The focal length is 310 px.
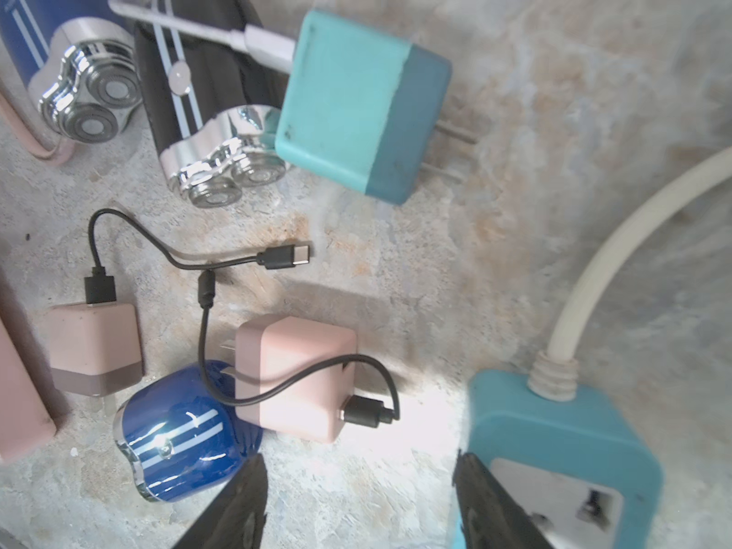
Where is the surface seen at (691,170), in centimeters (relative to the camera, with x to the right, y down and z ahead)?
(9.4, -2.8, 9.3)

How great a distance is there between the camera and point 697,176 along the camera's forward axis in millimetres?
91

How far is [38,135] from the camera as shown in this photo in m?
0.189

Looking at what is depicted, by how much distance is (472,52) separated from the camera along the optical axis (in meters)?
0.112

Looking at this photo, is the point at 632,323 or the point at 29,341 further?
the point at 29,341

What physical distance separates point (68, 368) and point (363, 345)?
0.163 m

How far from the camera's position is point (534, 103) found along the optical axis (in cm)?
10.7

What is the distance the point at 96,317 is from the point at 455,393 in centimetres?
18.2

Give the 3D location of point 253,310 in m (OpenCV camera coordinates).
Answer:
(-0.057, 0.017, 0.152)

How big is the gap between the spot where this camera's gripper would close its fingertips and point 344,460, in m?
0.060

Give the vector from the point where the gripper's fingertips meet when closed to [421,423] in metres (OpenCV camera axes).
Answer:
(0.025, 0.005, 0.038)

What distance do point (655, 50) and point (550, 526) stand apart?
134 millimetres

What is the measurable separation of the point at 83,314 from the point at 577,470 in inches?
8.67

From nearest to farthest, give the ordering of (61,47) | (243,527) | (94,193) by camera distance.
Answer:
(243,527), (61,47), (94,193)

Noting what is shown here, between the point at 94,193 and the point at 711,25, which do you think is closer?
the point at 711,25

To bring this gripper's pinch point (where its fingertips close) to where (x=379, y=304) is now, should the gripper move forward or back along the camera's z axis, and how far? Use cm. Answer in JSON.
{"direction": "forward", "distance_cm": 3.9}

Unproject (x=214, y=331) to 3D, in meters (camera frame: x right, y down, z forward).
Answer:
(-0.081, 0.029, 0.161)

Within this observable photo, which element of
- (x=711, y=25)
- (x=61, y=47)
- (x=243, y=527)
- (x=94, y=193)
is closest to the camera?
(x=243, y=527)

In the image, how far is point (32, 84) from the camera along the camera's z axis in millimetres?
134

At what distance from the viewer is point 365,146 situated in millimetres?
95

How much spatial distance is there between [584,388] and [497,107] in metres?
0.096

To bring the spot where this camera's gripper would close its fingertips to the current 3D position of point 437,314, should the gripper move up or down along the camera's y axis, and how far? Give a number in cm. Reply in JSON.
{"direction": "up", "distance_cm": 4.0}

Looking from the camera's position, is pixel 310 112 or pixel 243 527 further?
pixel 310 112

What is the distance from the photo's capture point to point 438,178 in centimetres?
11.9

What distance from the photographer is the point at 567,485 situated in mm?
85

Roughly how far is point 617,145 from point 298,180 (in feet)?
0.378

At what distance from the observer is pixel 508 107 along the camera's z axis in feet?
0.360
